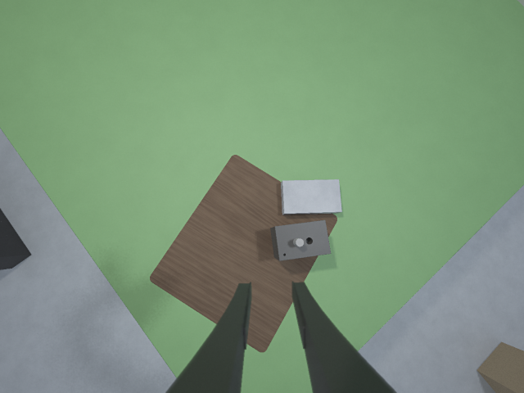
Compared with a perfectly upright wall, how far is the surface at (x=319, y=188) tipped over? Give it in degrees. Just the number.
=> 90
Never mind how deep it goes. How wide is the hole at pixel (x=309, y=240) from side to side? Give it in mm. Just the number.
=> 12
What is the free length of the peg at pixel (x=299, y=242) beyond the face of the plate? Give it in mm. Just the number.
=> 23
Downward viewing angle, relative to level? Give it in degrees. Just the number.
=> 79
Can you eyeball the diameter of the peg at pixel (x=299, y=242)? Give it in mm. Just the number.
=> 13
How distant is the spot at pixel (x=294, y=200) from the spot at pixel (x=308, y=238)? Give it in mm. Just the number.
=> 84
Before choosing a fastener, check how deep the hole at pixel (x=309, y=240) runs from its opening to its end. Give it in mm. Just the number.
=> 16
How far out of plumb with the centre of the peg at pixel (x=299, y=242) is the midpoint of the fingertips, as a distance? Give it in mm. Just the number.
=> 73
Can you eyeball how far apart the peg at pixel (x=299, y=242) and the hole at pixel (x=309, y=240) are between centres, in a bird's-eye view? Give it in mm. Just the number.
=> 21
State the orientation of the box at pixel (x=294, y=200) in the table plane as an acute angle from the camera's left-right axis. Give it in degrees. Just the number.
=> 2
